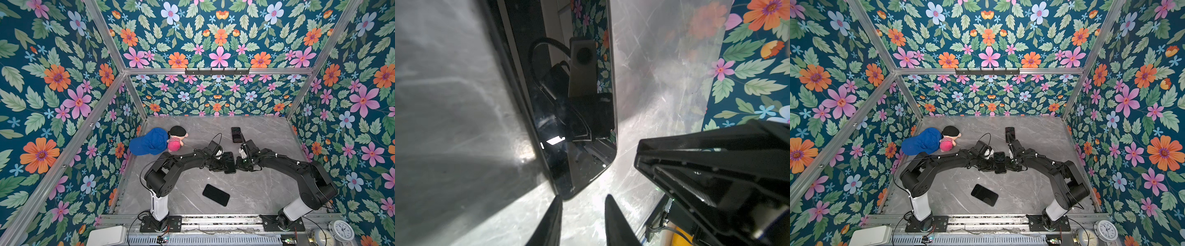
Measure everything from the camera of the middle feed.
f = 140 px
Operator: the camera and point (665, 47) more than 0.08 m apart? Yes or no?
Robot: Yes
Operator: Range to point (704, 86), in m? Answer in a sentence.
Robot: Along the camera's viewing axis, point (704, 86) is 0.361 m out.
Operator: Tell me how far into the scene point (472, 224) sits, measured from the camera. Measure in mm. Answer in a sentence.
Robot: From the lens, point (472, 224) is about 82 mm away.
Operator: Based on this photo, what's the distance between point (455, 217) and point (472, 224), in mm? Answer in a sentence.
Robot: The distance from point (455, 217) to point (472, 224) is 11 mm.
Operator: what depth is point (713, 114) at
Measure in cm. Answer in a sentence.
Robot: Point (713, 114) lies at roughly 48.5 cm from the camera.
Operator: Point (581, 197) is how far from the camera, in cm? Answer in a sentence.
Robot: Looking through the camera, point (581, 197) is about 14.2 cm away.
